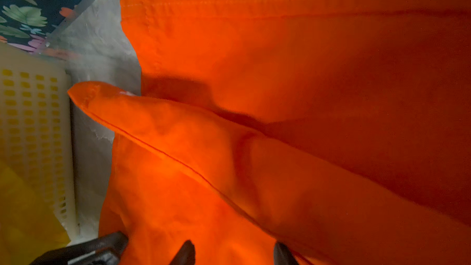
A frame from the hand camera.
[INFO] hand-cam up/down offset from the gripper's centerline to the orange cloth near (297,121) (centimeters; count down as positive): -6
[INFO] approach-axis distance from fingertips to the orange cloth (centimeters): 3
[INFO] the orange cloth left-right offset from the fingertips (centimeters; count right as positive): 4
